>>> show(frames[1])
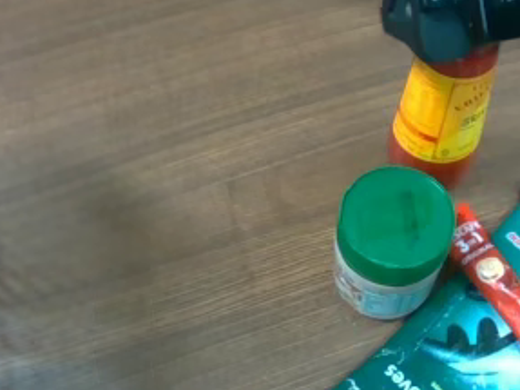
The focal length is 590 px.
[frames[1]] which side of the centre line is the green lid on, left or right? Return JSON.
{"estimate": "right"}
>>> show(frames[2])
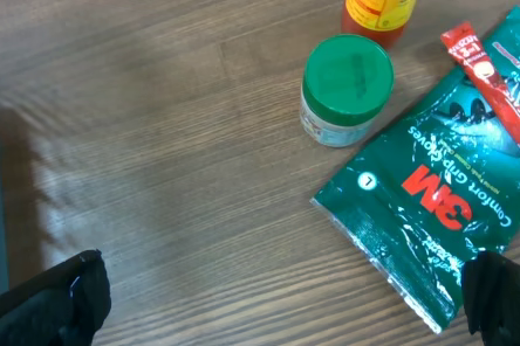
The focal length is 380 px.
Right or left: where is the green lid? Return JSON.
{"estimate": "right"}
